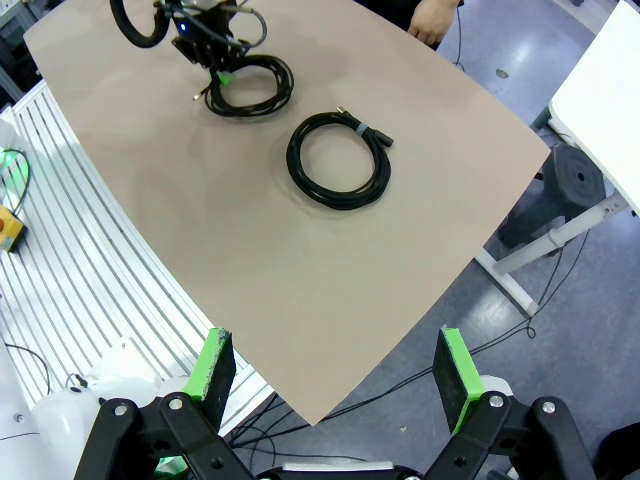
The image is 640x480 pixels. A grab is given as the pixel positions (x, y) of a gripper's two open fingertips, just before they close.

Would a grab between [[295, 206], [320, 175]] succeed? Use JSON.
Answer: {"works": true}

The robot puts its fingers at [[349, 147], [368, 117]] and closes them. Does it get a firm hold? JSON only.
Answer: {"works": true}

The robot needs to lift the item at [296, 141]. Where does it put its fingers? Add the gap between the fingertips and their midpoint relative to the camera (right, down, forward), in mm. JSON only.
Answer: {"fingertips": [[365, 166], [398, 172]], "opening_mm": 48, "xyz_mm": [86, -111, 506]}

